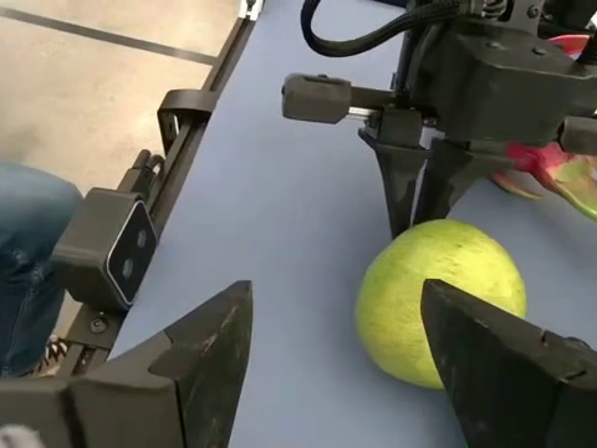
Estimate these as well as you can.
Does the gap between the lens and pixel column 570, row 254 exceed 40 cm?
no

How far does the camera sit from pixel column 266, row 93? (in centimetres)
33.9 cm

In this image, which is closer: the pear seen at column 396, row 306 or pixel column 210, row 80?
the pear seen at column 396, row 306

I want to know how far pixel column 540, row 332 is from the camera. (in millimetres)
72 mm

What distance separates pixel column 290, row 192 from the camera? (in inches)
11.0 in

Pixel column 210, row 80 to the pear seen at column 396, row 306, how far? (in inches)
10.2 in

